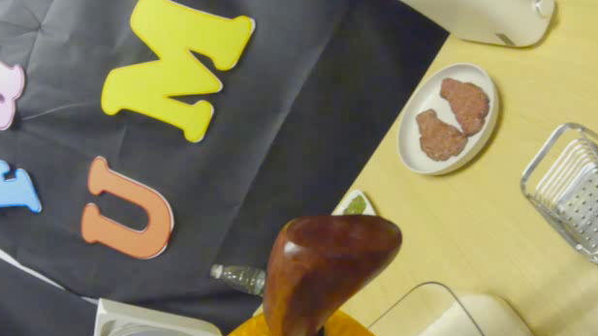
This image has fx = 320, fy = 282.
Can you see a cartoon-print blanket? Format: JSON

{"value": false}

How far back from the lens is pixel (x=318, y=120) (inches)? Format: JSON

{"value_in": 28.7}

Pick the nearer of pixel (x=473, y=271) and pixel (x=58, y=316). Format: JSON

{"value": "pixel (x=473, y=271)"}

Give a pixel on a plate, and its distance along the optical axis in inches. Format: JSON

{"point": [413, 148], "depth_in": 20.4}

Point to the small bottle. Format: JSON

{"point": [238, 277]}

